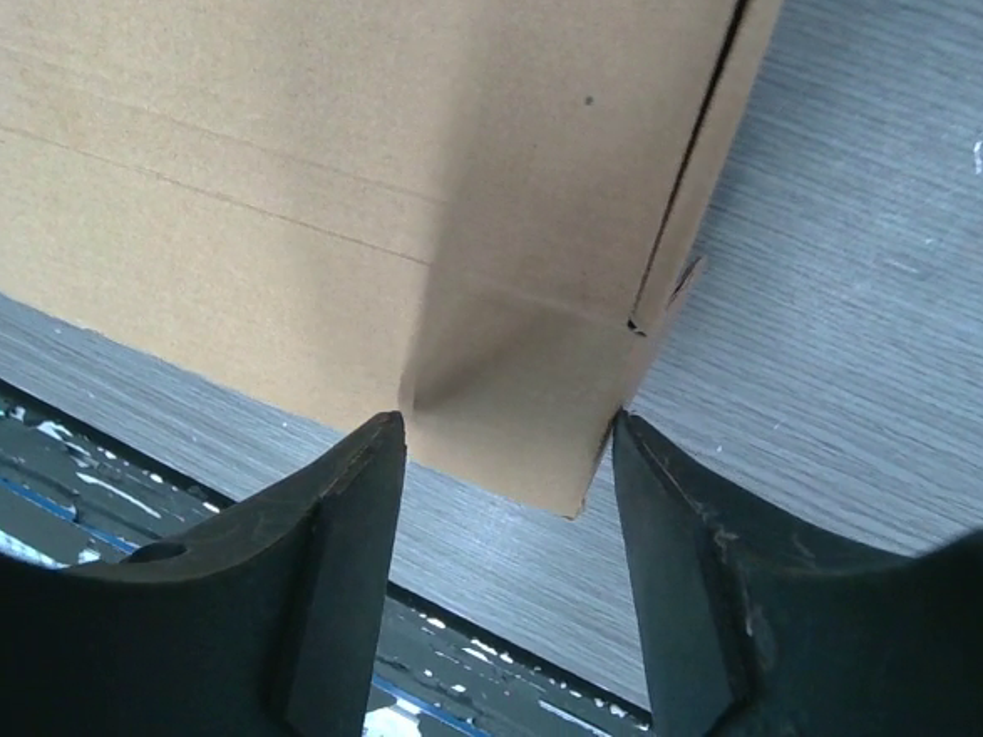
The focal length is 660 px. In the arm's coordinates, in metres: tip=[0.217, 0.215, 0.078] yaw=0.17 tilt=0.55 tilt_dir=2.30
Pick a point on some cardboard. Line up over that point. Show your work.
Cardboard: pixel (355, 175)
Where the gripper would land: (506, 414)
Offset right in the picture ~ -0.031 m
Offset up in the picture ~ 0.053 m
Picture right, in the arm's axes = (cos(yaw), sin(yaw)) = (cos(0.17), sin(0.17)) = (0.986, 0.169)
Picture up, in the arm's axes = (-sin(yaw), cos(yaw)) = (-0.169, 0.986)
Move = offset right * picture right + offset up * picture up = -0.031 * (0.986, 0.169) + 0.053 * (-0.169, 0.986) = (-0.040, 0.047) m
Goal = tip + move = (0.217, 0.215) + (-0.040, 0.047) = (0.177, 0.262) m
Length of the move = sqrt((-0.040)**2 + 0.047**2) = 0.062 m
Already lined up (within 0.02 m)? 0.062 >= 0.02, so no
